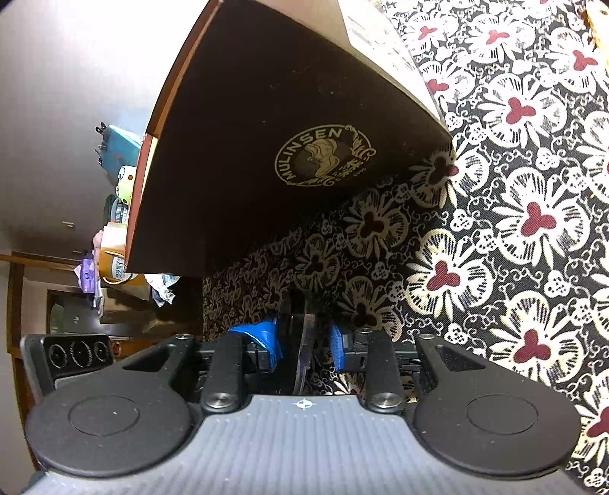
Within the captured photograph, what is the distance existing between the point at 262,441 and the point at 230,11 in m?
0.101

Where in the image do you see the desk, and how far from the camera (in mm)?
(533, 213), 86 mm

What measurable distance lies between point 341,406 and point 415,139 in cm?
11.1

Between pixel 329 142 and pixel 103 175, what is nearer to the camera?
pixel 329 142

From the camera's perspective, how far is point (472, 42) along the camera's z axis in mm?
101

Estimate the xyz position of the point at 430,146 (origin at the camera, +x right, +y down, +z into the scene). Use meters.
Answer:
(0.060, -0.048, 0.120)

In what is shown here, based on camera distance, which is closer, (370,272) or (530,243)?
(530,243)

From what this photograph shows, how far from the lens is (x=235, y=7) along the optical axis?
0.174 feet

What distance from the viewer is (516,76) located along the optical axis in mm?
86

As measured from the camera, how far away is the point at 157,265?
0.200 m

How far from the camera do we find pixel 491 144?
3.99 inches

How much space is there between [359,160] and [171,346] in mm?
109

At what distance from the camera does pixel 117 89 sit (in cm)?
56.4

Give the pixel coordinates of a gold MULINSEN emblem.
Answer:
(324, 156)

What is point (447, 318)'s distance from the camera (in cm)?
11.2

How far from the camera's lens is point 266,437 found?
0.151ft

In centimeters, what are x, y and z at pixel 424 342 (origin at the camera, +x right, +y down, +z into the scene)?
(4.0, 3.2, 8.3)

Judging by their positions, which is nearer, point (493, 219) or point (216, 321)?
point (493, 219)
